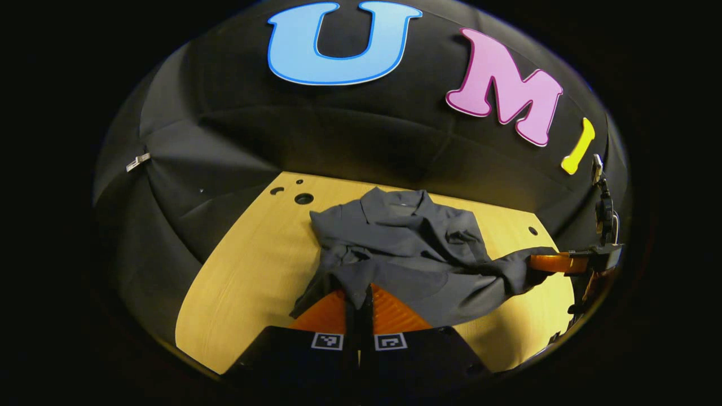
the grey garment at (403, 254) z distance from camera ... 0.331 m
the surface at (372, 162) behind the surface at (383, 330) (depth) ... 0.418 m
